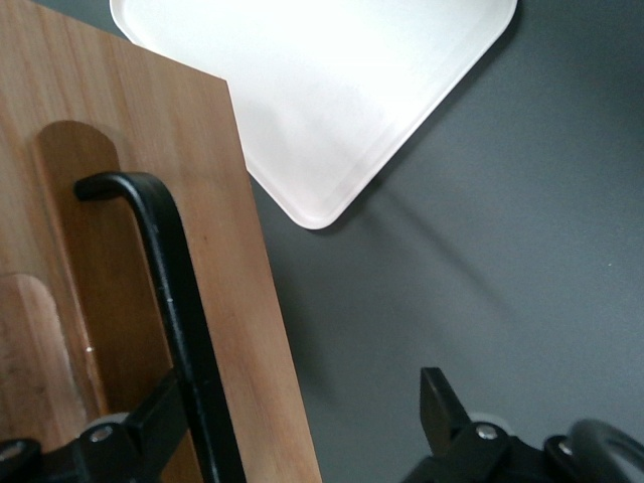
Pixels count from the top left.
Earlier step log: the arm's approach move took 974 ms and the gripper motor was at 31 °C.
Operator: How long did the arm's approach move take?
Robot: 974 ms
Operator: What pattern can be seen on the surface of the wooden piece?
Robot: It has a natural wood grain with fine streaks running along it.
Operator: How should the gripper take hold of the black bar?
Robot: Close the fingers around the straight part of the bar and move it slowly and steadily.
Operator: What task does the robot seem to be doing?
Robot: Probably opening or closing something by its handle
Operator: the depth at the tray at [322, 90]? A rough figure will do. Don't use digits.
Robot: Thirty-six centimetres.
Operator: Between point [629, 442] and point [536, 122], which is further from where the shot was taken?
Robot: Point [536, 122].
